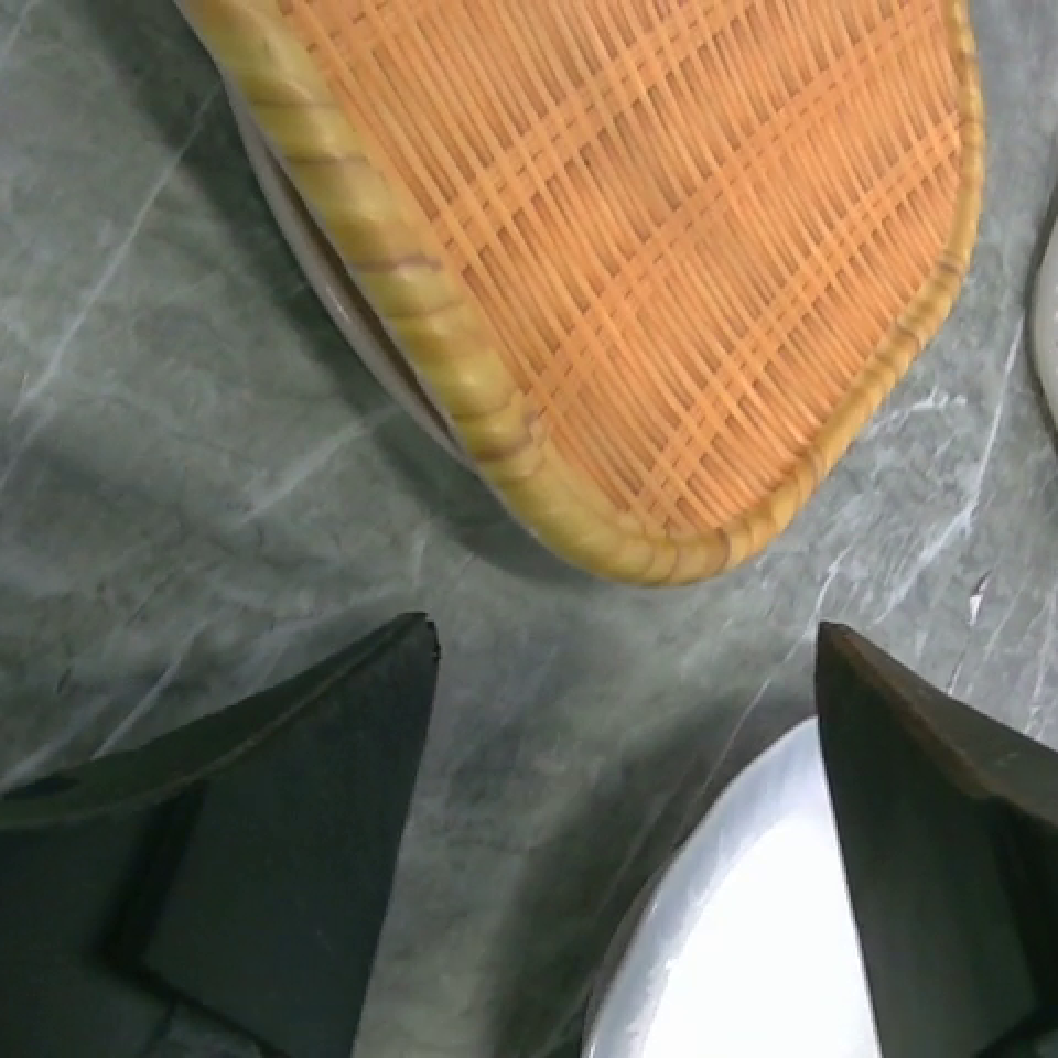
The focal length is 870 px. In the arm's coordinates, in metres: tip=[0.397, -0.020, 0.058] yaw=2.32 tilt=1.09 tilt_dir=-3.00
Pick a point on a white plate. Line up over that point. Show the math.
White plate: pixel (741, 957)
Where the gripper would land: (472, 608)
Gap right in the picture: about 0.087 m
Gap up in the picture: about -0.110 m
Picture right, in the arm's axes = (cos(yaw), sin(yaw)) = (cos(2.32), sin(2.32)) = (-0.681, 0.732)
Picture up, in the arm's axes = (-sin(yaw), cos(yaw)) = (-0.732, -0.681)
Move = gap right * picture right + gap up * picture up = 0.087 * (-0.681, 0.732) + (-0.110) * (-0.732, -0.681) = (0.021, 0.139) m
Goal = tip + move = (0.397, -0.020) + (0.021, 0.139) = (0.418, 0.119) m
Length of the move = sqrt(0.021^2 + 0.139^2) = 0.141 m
Lined up before moving (within 0.02 m)? 0.141 >= 0.02, so no
